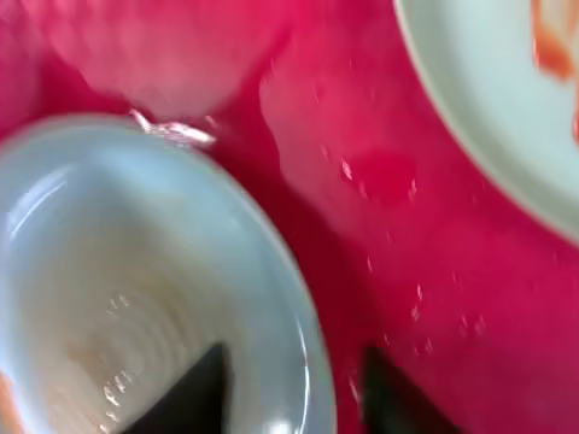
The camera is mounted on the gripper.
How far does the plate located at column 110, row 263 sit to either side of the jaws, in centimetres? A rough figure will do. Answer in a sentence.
Relative to the jaws, the side-to-side position of the plate located at column 110, row 263 is 7 cm to the left.

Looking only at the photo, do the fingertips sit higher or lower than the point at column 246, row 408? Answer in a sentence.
In the photo, the fingertips appear higher than the point at column 246, row 408.

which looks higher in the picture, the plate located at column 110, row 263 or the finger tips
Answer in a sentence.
The plate located at column 110, row 263 is higher in the picture.

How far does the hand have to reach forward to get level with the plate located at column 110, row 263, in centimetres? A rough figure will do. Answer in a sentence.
For the fingertips to be even with the plate located at column 110, row 263, the arm must advance 6 cm.

